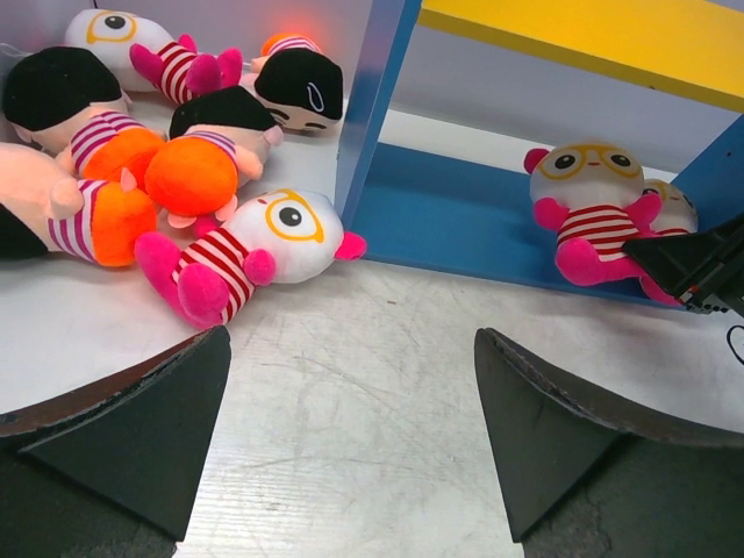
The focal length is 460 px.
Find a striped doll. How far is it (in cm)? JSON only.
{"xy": [184, 74], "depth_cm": 52.5}
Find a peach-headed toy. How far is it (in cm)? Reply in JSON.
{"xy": [88, 220], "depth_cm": 37.7}
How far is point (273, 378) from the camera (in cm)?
41.7
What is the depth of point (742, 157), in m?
0.571
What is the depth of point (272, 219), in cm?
40.9
